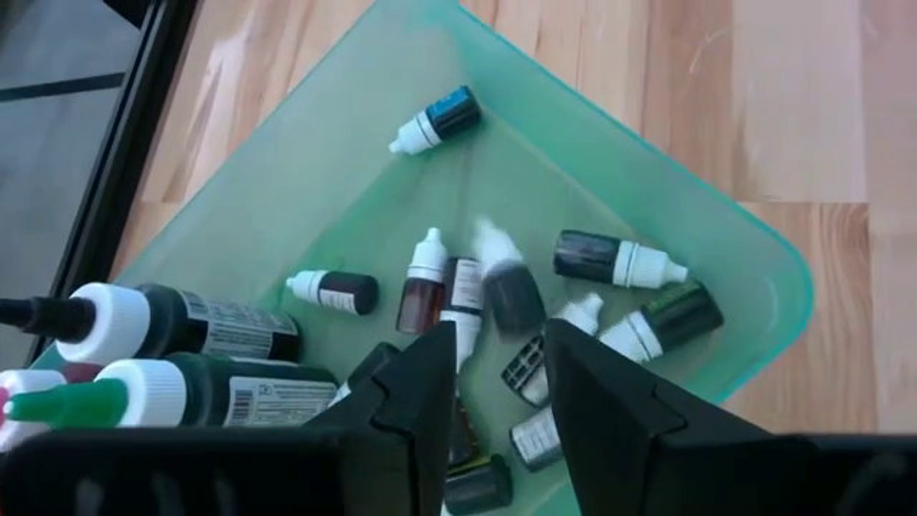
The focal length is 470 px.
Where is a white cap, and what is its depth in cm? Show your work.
Pixel: (112, 341)
Endpoints: (92, 363), (118, 286)
Size in pixels = √((118 − 92)² + (363 − 286)²) = 81 px
Physical size ≈ 2.6 cm
Depth = focal length × physical size ÷ size in pixels = 470 × 2.6 ÷ 81 = 15.1 cm
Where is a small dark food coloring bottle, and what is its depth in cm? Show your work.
Pixel: (341, 291)
Endpoints: (328, 307), (335, 272)
Size in pixels = √((335 − 328)² + (307 − 272)²) = 36 px
Physical size ≈ 1.7 cm
Depth = focal length × physical size ÷ size in pixels = 470 × 1.7 ÷ 36 = 22.2 cm
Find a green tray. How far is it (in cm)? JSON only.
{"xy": [313, 202], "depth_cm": 23.5}
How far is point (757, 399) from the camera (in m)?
0.16
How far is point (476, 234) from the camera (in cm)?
21.8
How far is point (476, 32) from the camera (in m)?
0.17
